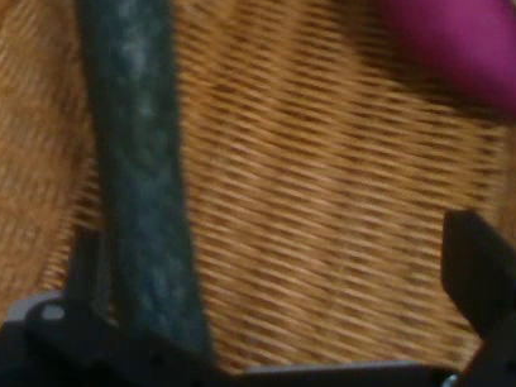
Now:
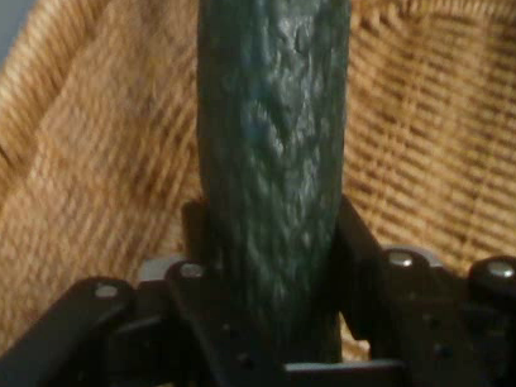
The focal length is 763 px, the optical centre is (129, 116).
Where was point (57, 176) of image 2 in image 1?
[3, 99]
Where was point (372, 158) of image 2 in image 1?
[230, 70]
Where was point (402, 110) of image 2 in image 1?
[250, 35]
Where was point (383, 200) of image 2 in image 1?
[238, 98]
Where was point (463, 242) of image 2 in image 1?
[293, 120]
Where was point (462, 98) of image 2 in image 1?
[290, 21]
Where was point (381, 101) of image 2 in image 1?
[235, 30]
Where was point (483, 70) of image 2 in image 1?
[305, 0]
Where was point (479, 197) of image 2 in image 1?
[304, 89]
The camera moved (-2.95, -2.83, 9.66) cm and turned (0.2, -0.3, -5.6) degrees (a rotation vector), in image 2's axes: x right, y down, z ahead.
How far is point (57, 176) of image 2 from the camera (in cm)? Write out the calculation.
Same point in image 1: (3, 99)
Lens distortion: small
With the camera's turn undone = (3, 99) rotated by (-0.2, 0.3, 5.6) degrees = (9, 90)
Parallax in y = 90 - 176 = -86 px
Pixels from centre = 90 - 116 = -26 px
Depth = (focal length × move down - pixels from centre × move ahead) / parallax = (763 × (-2.83) - (-26) × 9.66) / (-86) = (-2159.29 - (-251.16)) / (-86) = -1908.13 / (-86) = 22.2 cm
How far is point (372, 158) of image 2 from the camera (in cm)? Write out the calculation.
Same point in image 1: (230, 70)
Lens distortion: small
With the camera's turn undone = (230, 70) rotated by (-0.2, 0.3, 5.6) degrees = (238, 83)
Parallax in x = 238 - 372 = -134 px
Pixels from centre = 238 - 129 = 109 px
Depth = (focal length × move right - pixels from centre × move ahead) / parallax = (763 × (-2.95) - 109 × 9.66) / (-134) = (-2250.85 - 1052.94) / (-134) = -3303.79 / (-134) = 24.7 cm
